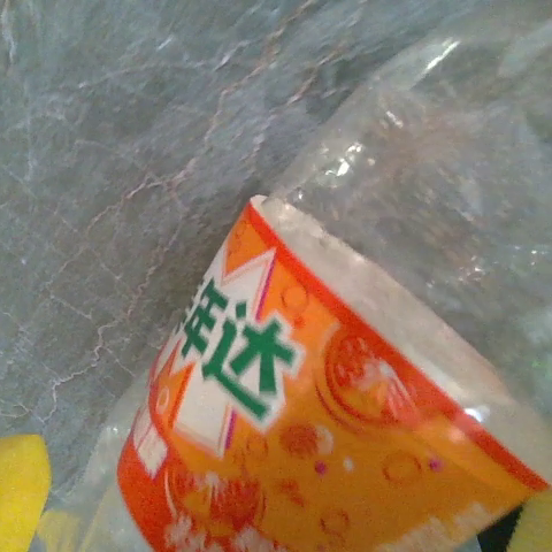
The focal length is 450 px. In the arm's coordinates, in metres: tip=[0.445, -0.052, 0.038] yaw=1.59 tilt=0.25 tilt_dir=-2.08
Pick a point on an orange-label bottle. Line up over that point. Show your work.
Orange-label bottle: at (320, 426)
Going straight down, the gripper lands at: (250, 444)
Error right in the picture ≈ 0.015 m
Error up in the picture ≈ 0.021 m
Picture right, in the arm's axes = (cos(yaw), sin(yaw)) = (cos(1.59), sin(1.59)) = (-0.019, 1.000)
Picture up, in the arm's axes = (-sin(yaw), cos(yaw)) = (-1.000, -0.019)
Move = error right × picture right + error up × picture up = 0.015 × (-0.019, 1.000) + 0.021 × (-1.000, -0.019) = (-0.021, 0.015) m
New position = tip + move = (0.445, -0.052) + (-0.021, 0.015) = (0.424, -0.037) m
Length of the move = √((-0.021)² + 0.015²) = 0.026 m
Already lined up (within 0.02 m)? 0.026 ≥ 0.02, so no
